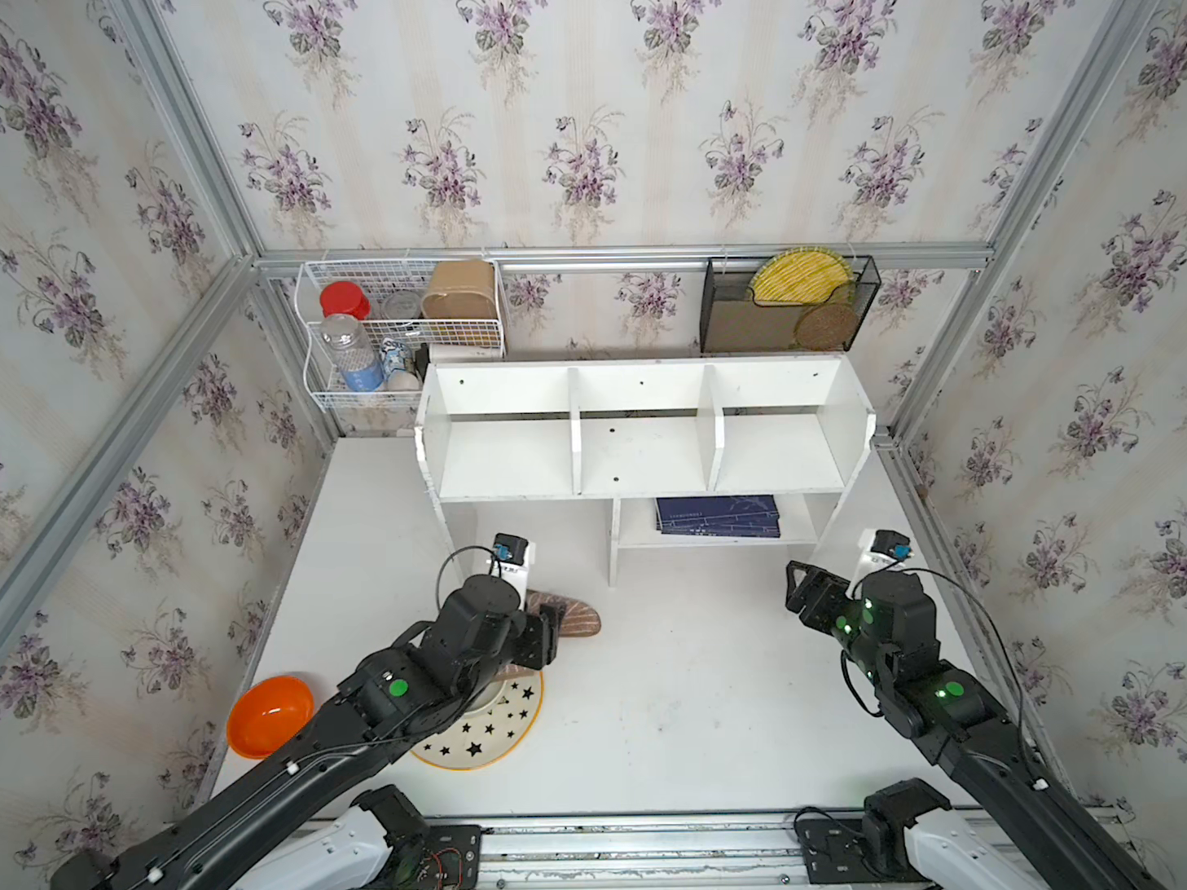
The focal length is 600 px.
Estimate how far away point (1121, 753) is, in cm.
78.7
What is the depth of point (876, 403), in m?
1.250
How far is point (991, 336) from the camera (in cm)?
102.3
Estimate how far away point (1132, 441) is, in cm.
78.8
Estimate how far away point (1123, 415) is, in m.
0.801
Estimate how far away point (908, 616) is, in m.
0.570
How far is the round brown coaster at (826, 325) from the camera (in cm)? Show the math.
Opposite edges: (795, 325), (857, 325)
Real size: about 10.3 cm
Size in pixels = 857 - 795 = 62 px
Distance from the camera = focal length * real size / size in pixels = 600 * 10.3 / 62 = 99.7 cm
